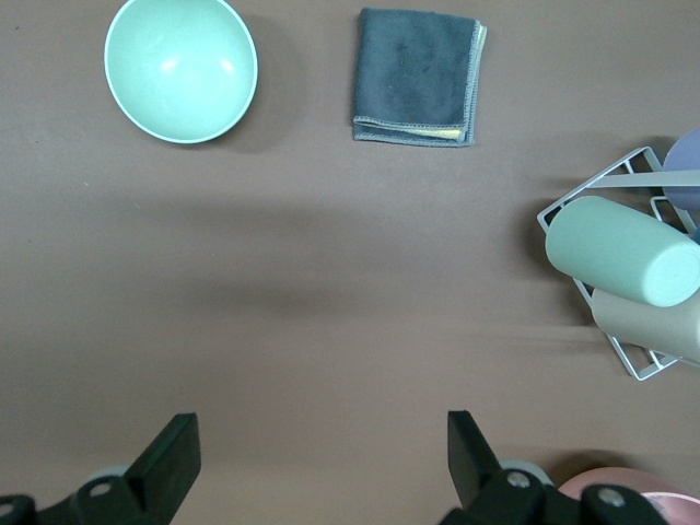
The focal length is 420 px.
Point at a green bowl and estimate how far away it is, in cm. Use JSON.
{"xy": [181, 59], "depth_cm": 41.1}
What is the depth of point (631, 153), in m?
0.435
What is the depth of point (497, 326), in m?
0.477
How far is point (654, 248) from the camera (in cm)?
30.9
